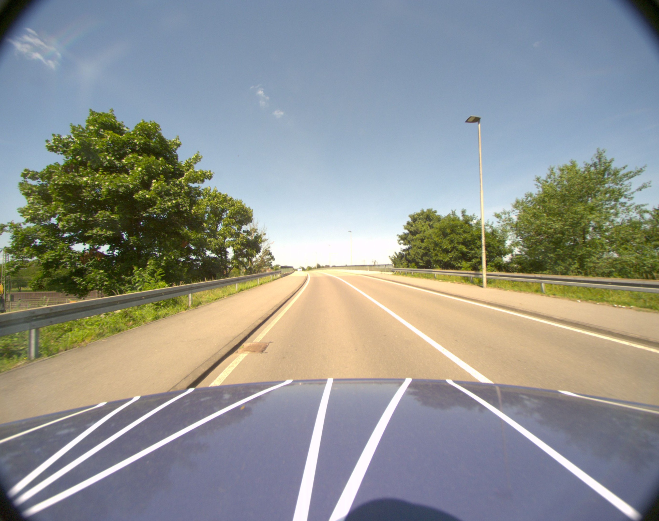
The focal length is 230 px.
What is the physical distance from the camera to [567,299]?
798 centimetres

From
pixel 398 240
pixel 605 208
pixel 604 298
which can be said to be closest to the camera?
pixel 604 298

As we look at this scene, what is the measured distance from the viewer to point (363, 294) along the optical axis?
11.6 m

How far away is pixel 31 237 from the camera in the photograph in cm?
996

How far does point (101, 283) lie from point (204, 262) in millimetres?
8776

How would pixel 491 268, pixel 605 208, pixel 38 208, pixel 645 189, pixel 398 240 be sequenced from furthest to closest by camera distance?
pixel 398 240 → pixel 491 268 → pixel 38 208 → pixel 605 208 → pixel 645 189

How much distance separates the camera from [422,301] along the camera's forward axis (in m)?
9.19

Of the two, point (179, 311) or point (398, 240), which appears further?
point (398, 240)

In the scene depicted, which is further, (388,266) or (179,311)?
(388,266)

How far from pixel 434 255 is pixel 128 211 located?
20.0m

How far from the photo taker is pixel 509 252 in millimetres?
18600

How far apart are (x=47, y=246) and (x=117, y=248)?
238 cm

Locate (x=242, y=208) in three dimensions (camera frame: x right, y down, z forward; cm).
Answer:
(-766, -469, 2006)

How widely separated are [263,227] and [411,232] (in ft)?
60.1

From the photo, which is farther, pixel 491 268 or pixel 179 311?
pixel 491 268

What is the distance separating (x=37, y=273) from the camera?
1017 centimetres

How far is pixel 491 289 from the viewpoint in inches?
425

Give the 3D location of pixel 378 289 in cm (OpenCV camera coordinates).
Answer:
(276, 154, 1331)

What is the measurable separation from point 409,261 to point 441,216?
257 inches

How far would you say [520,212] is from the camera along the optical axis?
39.6 feet

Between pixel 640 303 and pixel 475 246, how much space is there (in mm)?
11927

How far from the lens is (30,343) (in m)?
3.95

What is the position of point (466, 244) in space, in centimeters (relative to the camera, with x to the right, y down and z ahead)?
(1033, -142, 1764)
